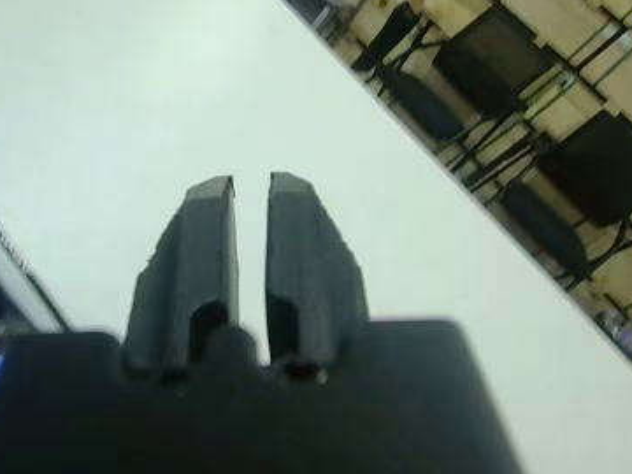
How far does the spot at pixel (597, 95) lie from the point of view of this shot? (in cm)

272.9 cm

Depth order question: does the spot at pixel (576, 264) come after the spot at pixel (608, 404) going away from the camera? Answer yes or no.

yes

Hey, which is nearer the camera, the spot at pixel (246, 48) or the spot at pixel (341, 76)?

the spot at pixel (246, 48)

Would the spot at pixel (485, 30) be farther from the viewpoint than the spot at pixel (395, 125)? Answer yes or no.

yes

